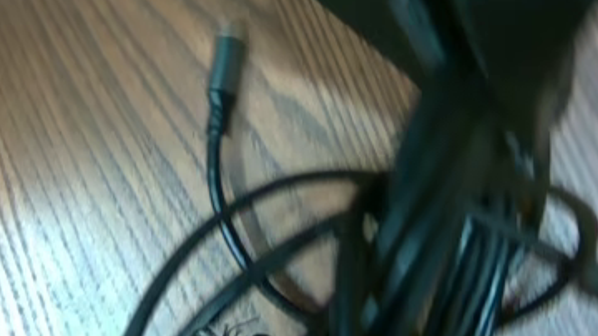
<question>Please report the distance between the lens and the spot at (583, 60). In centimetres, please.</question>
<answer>18.4 cm.</answer>
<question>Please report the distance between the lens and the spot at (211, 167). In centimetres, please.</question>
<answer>19.1 cm.</answer>
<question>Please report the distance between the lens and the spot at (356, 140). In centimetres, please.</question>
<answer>19.0 cm.</answer>
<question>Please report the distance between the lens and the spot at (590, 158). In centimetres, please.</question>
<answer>18.2 cm.</answer>
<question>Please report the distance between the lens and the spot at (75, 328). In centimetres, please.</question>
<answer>19.4 cm.</answer>
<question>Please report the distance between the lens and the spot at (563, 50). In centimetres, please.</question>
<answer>8.8 cm.</answer>
